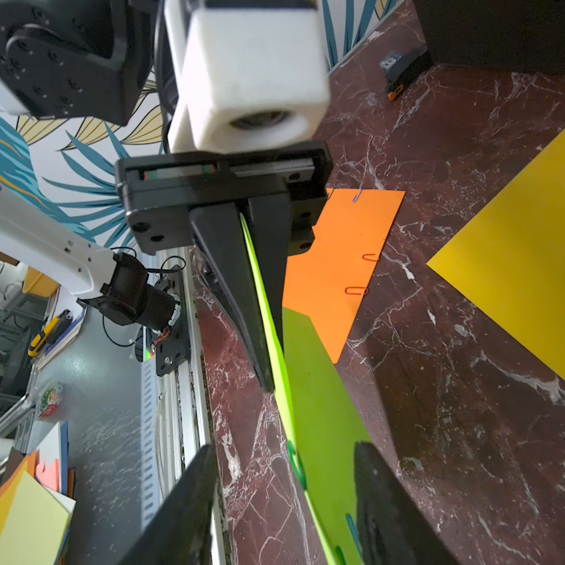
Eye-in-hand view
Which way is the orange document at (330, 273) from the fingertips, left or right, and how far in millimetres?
Right: 57 mm
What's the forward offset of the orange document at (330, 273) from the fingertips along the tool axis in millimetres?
301 mm
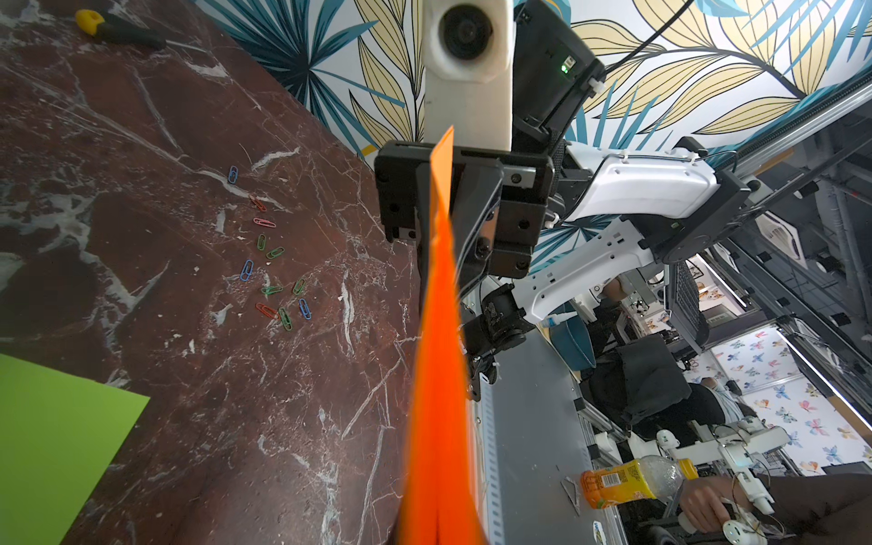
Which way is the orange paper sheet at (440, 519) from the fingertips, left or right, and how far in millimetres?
Right: 1 mm
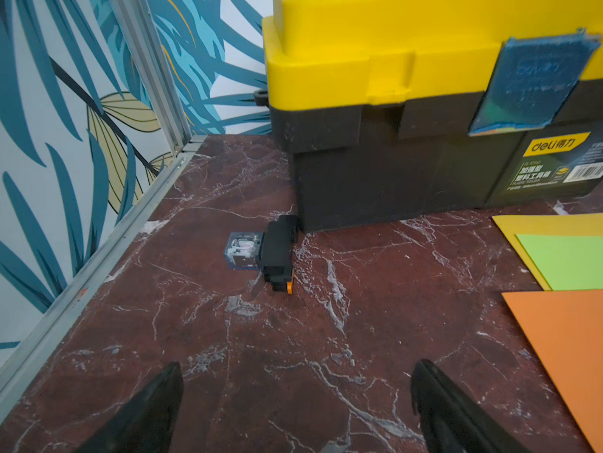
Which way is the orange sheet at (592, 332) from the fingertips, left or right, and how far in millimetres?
Right: 221 mm
